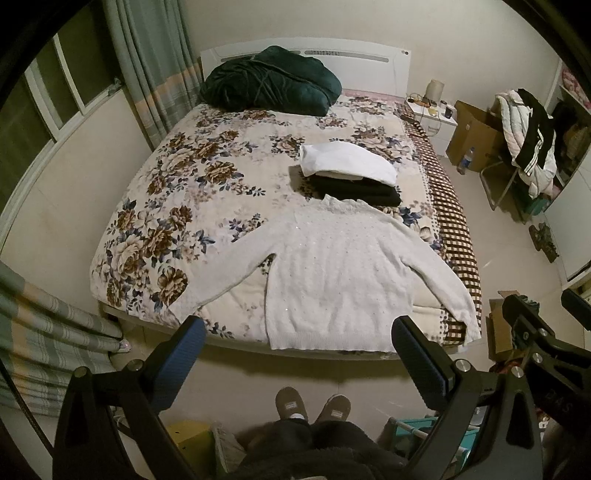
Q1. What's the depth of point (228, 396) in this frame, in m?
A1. Around 0.910 metres.

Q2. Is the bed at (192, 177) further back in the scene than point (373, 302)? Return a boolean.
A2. True

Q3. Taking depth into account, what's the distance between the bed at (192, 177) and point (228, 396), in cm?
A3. Around 107.6 centimetres, point to point.

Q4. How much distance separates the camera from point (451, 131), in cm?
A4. 144.7 centimetres or so.

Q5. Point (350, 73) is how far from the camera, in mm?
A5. Around 1429 millimetres.

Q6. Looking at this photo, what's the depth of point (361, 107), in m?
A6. Point (361, 107) sits about 1.342 metres away.

